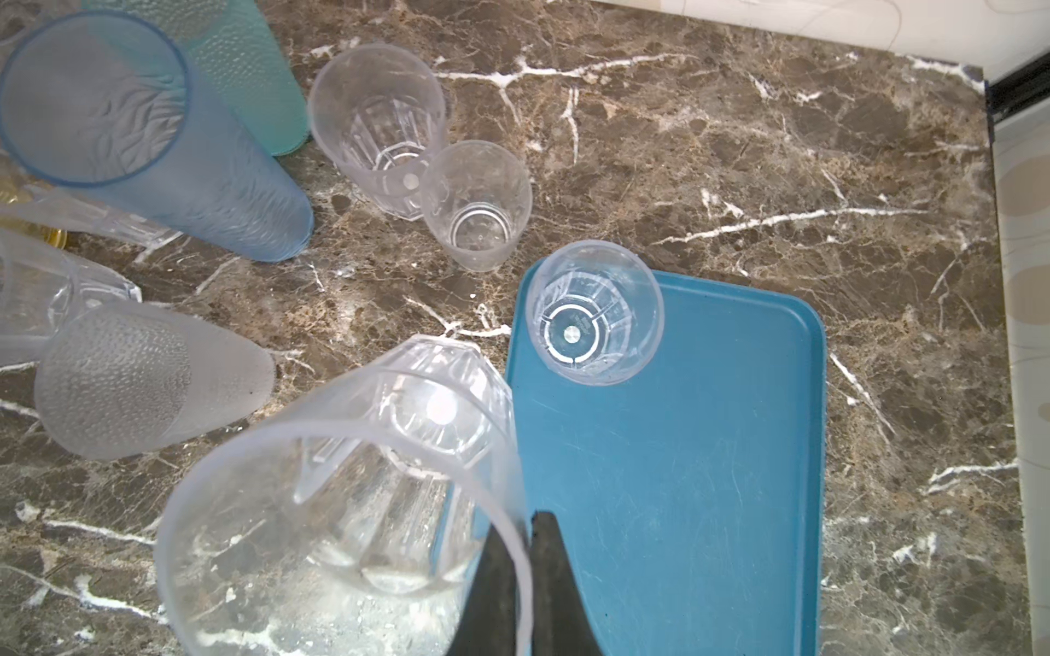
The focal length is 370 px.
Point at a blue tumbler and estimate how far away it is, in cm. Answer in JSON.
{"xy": [118, 124], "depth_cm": 20.9}
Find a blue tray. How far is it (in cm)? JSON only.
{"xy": [672, 466], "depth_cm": 30.1}
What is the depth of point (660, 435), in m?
0.304
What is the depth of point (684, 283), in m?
0.318
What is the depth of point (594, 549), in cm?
28.8
